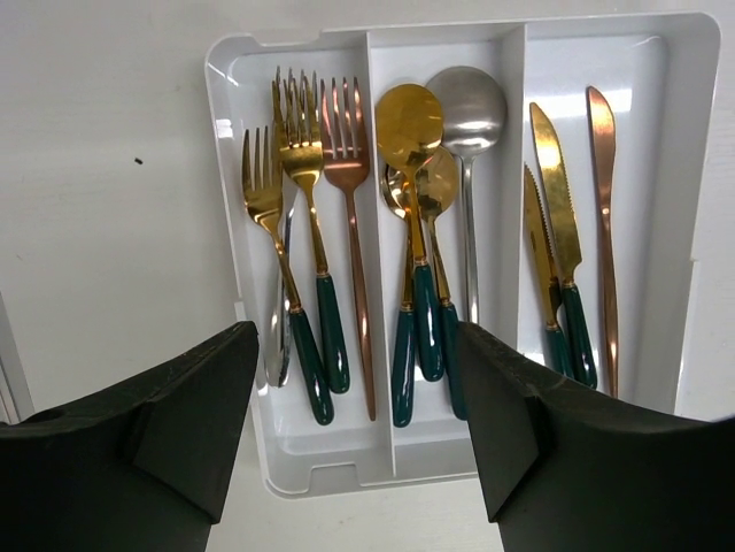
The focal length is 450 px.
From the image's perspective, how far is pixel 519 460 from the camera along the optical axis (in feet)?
0.28

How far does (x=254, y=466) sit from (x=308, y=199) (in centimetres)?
19.6

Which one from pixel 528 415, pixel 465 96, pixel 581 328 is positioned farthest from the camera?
pixel 581 328

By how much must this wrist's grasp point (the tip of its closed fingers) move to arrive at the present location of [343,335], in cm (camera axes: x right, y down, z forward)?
(-1.1, 1.7, 13.9)

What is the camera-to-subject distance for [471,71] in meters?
0.25

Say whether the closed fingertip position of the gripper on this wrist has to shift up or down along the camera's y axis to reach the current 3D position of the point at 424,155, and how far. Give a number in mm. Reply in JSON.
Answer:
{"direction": "up", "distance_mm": 87}

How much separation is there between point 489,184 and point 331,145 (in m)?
0.10

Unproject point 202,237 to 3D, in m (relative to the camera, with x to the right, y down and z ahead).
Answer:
(-0.103, -0.027, 0.274)

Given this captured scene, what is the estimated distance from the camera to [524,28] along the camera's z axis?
0.23 meters

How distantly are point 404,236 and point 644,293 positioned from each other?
169 millimetres

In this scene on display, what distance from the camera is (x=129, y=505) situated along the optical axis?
7.3cm

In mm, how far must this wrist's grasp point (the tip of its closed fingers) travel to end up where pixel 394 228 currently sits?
137

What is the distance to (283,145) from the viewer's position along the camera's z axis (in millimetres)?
251

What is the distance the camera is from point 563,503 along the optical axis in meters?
0.07

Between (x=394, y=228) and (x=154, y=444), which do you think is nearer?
(x=154, y=444)

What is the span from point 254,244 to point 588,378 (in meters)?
0.24

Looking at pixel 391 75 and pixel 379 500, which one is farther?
pixel 379 500

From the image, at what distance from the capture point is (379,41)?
9.44 inches

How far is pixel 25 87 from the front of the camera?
0.24m

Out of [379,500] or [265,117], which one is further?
[379,500]

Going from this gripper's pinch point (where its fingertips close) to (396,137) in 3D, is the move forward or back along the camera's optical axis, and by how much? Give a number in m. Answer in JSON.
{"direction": "forward", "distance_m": 0.104}

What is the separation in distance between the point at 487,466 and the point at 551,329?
0.21 m

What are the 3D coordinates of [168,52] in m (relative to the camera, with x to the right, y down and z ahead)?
(-0.111, -0.126, 0.245)

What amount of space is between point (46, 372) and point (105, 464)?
11.19 inches

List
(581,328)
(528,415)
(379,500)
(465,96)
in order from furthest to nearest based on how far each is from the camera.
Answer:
(379,500)
(581,328)
(465,96)
(528,415)

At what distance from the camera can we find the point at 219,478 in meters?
0.12

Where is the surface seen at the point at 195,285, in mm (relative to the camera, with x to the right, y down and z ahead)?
(-110, 2, 282)
